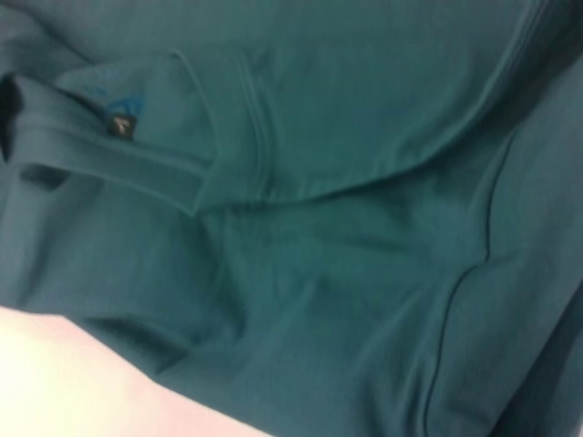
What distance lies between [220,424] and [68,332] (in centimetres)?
11.2

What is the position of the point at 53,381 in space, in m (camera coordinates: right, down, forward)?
(-0.136, 0.090, 0.312)

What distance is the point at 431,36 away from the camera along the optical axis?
253 mm

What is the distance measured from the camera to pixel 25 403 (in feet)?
1.05

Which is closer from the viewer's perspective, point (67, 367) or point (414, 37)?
point (414, 37)

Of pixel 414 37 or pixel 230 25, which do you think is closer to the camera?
pixel 414 37

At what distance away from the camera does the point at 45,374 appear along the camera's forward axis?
0.32 m

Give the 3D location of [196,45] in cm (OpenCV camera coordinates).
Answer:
(-5.5, -9.7, 30.5)

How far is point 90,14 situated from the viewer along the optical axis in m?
0.35

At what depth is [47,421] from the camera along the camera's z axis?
30.9 centimetres

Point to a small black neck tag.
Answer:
(122,124)

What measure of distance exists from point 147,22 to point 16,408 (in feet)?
0.78

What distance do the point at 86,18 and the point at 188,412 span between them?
0.811 ft

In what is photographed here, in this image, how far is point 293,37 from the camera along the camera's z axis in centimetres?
28.2

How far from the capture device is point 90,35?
1.136 feet

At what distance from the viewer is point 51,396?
1.020 feet

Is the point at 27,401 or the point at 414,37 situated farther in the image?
the point at 27,401

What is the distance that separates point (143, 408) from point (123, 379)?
0.065 ft
